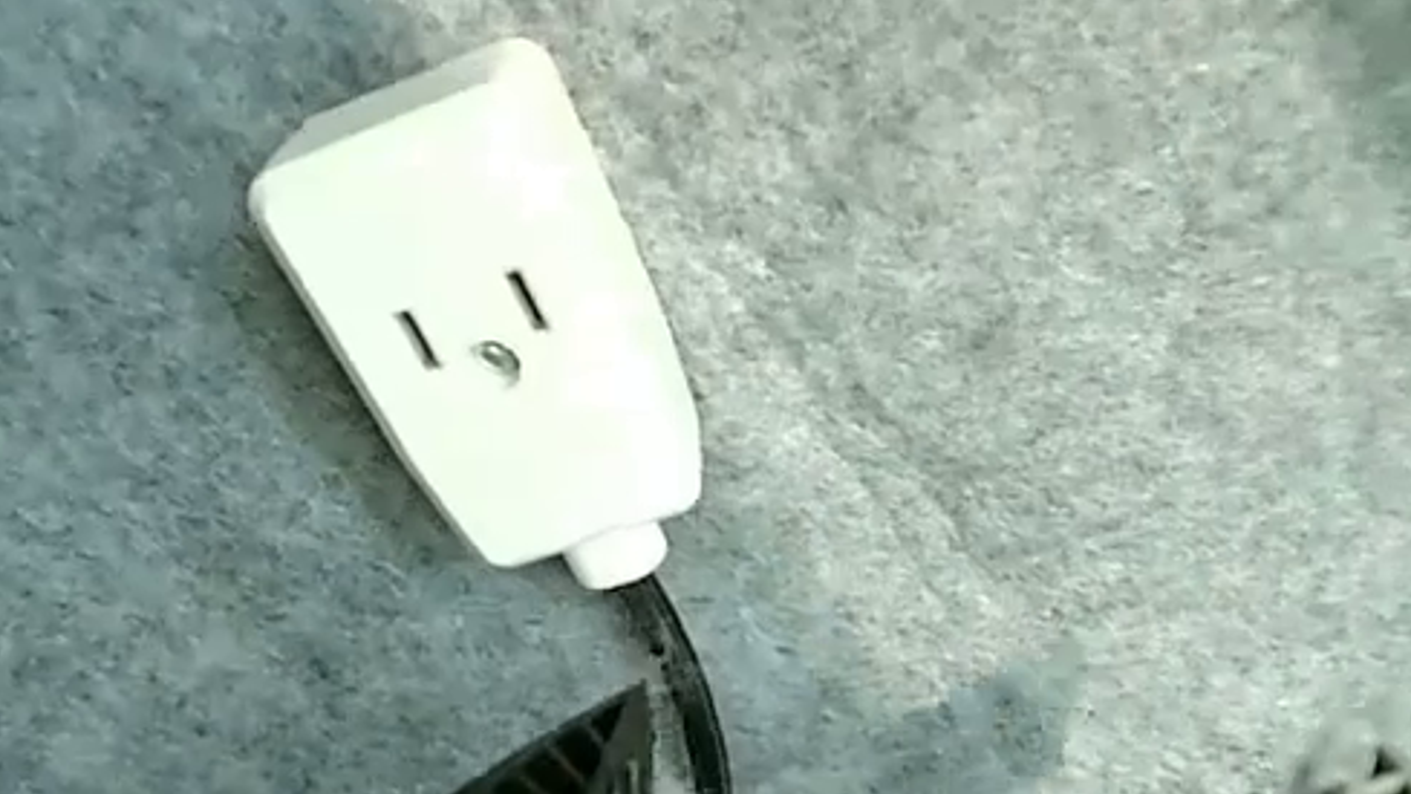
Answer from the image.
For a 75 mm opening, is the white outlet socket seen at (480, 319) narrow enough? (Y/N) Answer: Y
